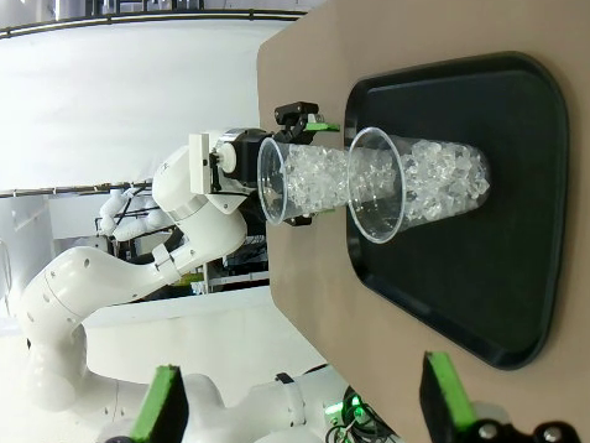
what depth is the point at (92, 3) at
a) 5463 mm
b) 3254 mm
a
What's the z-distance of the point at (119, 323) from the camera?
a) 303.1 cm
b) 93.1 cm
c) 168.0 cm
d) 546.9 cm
c
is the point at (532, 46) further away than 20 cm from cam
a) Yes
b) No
a
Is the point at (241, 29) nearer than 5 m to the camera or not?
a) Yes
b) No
a
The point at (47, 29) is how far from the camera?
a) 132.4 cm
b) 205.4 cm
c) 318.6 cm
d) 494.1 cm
b
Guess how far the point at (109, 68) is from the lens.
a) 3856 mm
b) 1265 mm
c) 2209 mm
c
